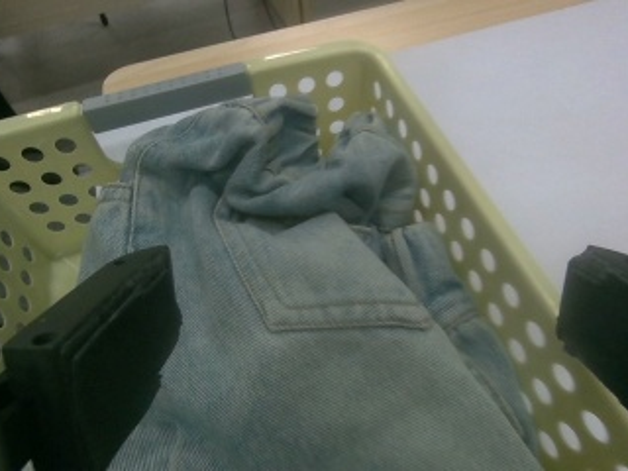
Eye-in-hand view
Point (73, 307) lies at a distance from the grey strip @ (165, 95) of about 15.9 centimetres.
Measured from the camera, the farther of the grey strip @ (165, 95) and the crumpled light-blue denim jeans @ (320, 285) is the grey strip.
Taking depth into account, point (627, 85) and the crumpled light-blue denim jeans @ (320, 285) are 30.5 centimetres apart.
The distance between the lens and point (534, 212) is 24.7 centimetres.
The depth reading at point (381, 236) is 17.7 centimetres.
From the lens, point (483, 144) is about 27.9 centimetres away.
